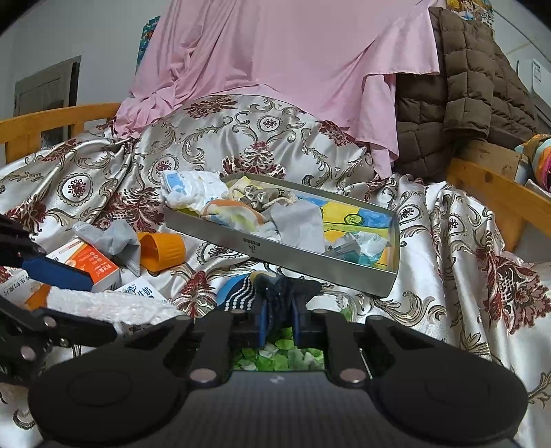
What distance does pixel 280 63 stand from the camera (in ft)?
2.793

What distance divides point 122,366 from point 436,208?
0.498 meters

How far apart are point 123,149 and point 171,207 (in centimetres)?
31.8

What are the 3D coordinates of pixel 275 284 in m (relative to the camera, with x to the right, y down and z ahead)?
(-0.002, 0.026, 0.149)

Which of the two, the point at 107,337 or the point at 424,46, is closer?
the point at 107,337

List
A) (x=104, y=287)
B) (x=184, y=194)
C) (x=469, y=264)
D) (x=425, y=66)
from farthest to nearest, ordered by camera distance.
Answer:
(x=425, y=66), (x=184, y=194), (x=469, y=264), (x=104, y=287)

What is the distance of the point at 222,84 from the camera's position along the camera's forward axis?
91.9 cm

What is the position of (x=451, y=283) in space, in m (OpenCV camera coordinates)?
(0.227, 0.057, 0.278)

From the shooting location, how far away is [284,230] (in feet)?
1.146

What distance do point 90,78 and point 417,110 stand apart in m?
1.635

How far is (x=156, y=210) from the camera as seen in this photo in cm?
39.9

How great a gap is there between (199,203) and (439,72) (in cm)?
73.8

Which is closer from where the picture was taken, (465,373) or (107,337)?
(465,373)

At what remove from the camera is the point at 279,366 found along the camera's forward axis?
156 millimetres

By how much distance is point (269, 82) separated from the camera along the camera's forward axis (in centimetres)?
86.9

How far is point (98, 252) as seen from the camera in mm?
224

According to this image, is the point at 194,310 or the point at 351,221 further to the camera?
the point at 351,221

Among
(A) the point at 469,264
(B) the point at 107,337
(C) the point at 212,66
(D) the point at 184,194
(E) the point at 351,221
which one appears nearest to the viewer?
(B) the point at 107,337

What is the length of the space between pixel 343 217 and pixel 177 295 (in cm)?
34.5

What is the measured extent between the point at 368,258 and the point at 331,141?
1.367 feet

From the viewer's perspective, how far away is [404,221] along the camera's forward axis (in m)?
0.420

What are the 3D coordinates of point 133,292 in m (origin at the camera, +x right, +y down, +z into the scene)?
(-0.144, 0.052, 0.222)

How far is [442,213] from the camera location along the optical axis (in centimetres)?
41.0
